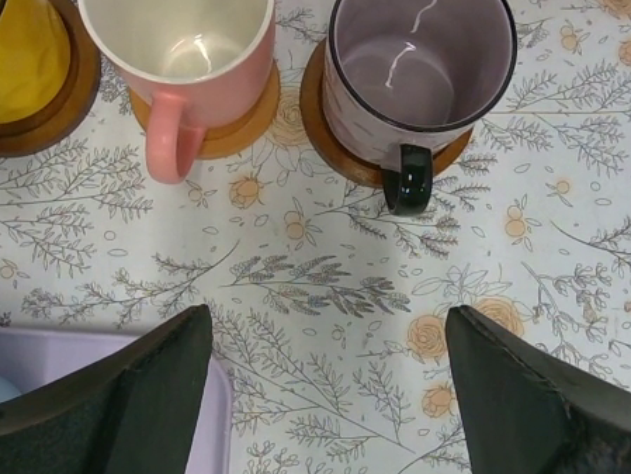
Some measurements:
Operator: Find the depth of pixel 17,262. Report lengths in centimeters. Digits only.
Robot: 32.4
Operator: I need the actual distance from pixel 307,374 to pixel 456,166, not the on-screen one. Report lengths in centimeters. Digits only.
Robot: 15.9
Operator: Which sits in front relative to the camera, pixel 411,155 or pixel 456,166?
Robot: pixel 411,155
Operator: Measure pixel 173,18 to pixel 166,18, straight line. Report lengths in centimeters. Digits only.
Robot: 0.5
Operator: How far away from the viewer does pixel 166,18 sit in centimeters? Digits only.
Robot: 30.6
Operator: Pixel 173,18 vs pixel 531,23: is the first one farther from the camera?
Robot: No.
